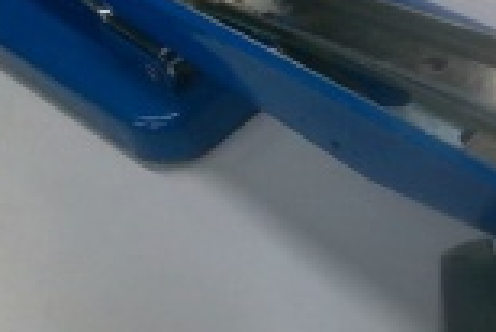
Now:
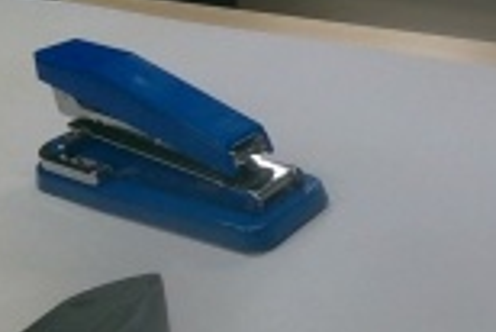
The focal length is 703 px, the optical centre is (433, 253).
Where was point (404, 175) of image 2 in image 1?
[473, 8]
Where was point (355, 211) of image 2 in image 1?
hidden
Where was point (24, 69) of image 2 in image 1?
out of view
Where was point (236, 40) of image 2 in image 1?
out of view
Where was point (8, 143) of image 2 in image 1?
out of view
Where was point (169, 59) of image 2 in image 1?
out of view
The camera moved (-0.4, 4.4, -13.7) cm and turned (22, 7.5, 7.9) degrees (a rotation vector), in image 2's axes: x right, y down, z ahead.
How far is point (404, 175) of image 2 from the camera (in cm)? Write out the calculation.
Same point in image 1: (473, 8)
Lens distortion: small
Without the rotation = (473, 8) rotated by (-22, -7.5, -7.9) degrees = (366, 290)
Disparity in y = 290 - 175 = 115 px
Pixels from centre = 290 - 253 = 37 px
Depth = (focal length * move down - pixels from centre * move ahead) / disparity = (703 * 4.4 - 37 * (-13.7)) / 115 = (3093.2 - (-506.9)) / 115 = 3600.1 / 115 = 31.3 cm
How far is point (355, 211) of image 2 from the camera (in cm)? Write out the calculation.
Same point in image 1: hidden, so can't triangulate
Depth ~ 29.2 cm
